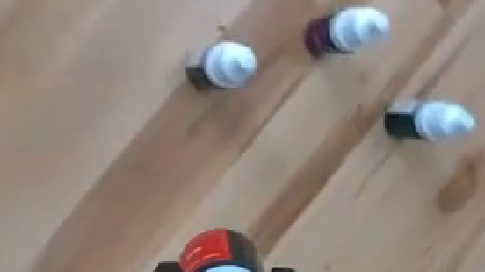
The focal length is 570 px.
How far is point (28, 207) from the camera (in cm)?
24.1
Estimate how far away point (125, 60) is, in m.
0.243
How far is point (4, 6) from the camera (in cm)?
22.6
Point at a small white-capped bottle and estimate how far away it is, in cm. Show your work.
Pixel: (419, 118)
Opposite edges: (383, 120), (475, 120)
Size in the image = 475 − 383 = 92 px
True size ≈ 4.4 cm
Depth = focal length × true size ÷ size in the image = 570 × 4.4 ÷ 92 = 27.3 cm
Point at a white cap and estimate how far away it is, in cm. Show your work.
Pixel: (359, 21)
Opposite edges: (329, 28), (389, 28)
Size in the image = 389 − 329 = 60 px
True size ≈ 2.5 cm
Depth = focal length × true size ÷ size in the image = 570 × 2.5 ÷ 60 = 23.8 cm
